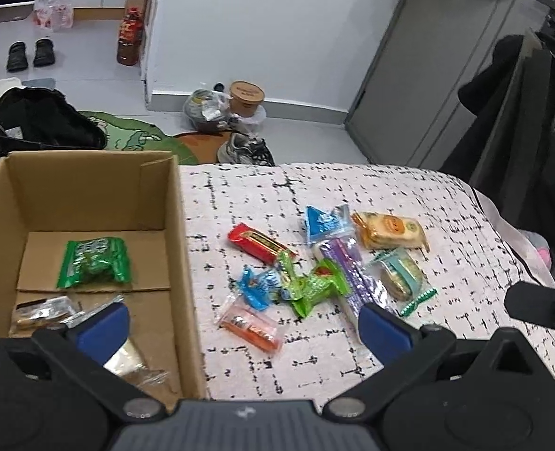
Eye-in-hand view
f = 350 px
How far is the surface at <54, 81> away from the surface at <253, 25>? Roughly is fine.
about 918 millimeters

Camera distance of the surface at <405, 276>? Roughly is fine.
about 368 millimeters

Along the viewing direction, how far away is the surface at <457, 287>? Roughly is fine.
about 407 millimeters

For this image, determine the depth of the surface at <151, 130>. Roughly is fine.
about 1180 millimeters

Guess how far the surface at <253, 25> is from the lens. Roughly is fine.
about 1179 millimeters

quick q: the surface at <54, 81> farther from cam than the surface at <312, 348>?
yes

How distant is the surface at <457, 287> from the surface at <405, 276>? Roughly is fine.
about 103 millimeters

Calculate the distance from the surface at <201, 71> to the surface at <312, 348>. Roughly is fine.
about 1257 millimeters

